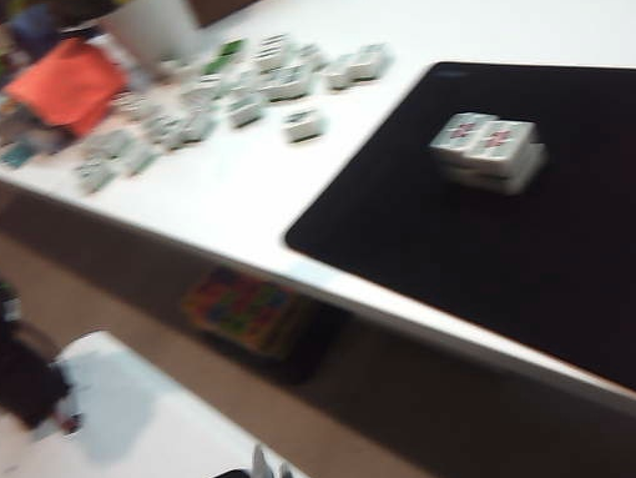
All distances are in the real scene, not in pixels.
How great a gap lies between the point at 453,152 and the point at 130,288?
5.784ft

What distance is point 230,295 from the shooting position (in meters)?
1.438

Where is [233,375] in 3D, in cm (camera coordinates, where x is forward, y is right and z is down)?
(152.8, -22.8, 36.9)

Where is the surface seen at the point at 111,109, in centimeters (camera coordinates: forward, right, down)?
(101.3, -36.1, -22.6)

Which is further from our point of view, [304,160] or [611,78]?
[304,160]

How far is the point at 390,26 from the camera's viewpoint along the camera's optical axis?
763mm

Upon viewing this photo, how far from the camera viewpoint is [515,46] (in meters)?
0.602

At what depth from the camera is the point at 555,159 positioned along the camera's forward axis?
0.463 meters

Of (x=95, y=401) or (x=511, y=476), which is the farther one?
(x=511, y=476)

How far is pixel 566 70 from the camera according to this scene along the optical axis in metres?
0.534

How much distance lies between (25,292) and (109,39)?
1474 mm

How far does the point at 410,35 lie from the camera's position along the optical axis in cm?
72.1

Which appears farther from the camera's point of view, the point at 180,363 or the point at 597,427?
the point at 180,363

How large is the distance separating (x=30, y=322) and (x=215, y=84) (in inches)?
66.72

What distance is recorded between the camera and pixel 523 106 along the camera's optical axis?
527 mm

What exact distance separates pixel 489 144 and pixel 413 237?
0.096 meters

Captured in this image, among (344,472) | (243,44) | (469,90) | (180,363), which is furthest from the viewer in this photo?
(180,363)

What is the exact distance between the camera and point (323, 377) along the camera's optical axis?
54.81 inches

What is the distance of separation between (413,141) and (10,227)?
2769mm

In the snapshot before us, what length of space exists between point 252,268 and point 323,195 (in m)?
0.103

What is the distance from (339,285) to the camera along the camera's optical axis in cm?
48.3

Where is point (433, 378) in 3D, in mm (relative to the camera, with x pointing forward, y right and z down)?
(1259, 259, 314)

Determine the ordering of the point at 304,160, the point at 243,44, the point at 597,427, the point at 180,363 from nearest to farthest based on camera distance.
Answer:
the point at 304,160
the point at 243,44
the point at 597,427
the point at 180,363
